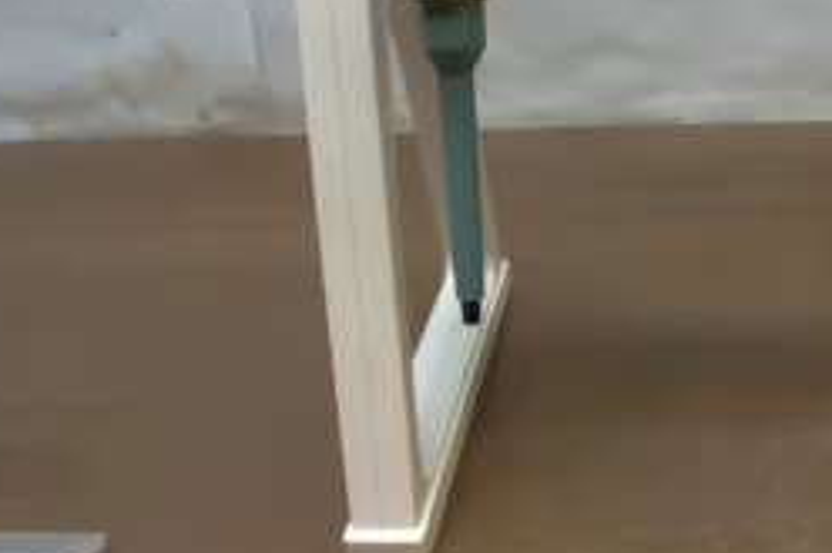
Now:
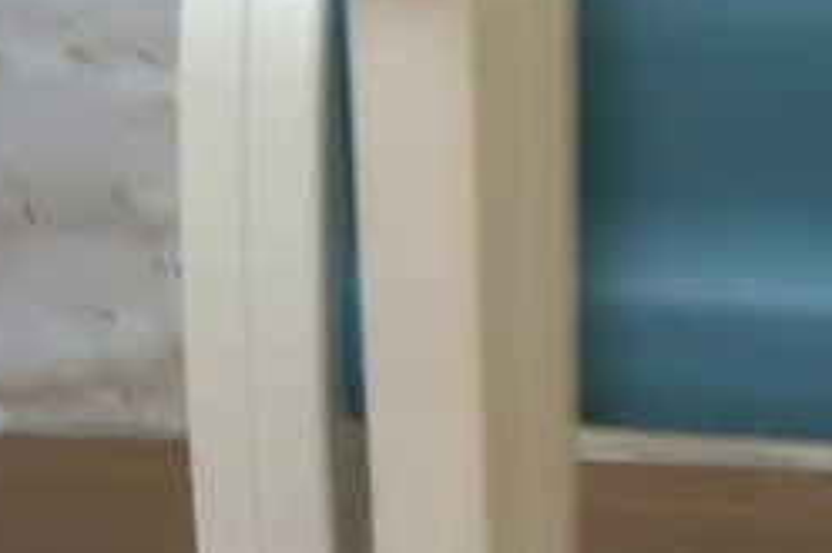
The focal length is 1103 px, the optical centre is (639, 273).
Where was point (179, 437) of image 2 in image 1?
[184, 129]
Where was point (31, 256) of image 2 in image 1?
out of view
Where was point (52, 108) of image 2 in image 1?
out of view
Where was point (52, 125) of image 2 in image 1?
out of view
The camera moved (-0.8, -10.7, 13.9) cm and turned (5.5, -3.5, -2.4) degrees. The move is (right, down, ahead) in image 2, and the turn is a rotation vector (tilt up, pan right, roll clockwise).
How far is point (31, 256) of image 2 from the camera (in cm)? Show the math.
Match in image 1: out of view, so can't triangulate
Depth by eye ~ 50.4 cm
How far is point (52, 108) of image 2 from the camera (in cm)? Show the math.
Match in image 1: out of view, so can't triangulate
Depth by eye ~ 47.6 cm
